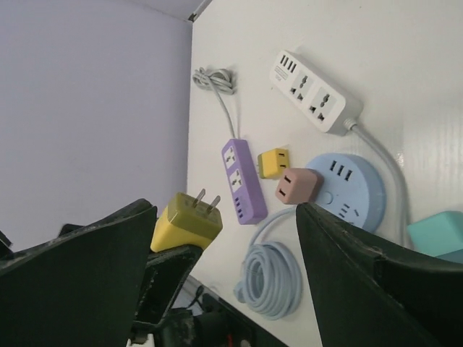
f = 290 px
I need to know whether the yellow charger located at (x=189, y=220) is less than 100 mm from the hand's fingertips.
Yes
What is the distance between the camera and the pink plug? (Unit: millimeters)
~323 mm
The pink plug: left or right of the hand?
Right
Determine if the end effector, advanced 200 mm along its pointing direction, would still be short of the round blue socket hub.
No
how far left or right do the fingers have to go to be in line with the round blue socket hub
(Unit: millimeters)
Right by 135 mm
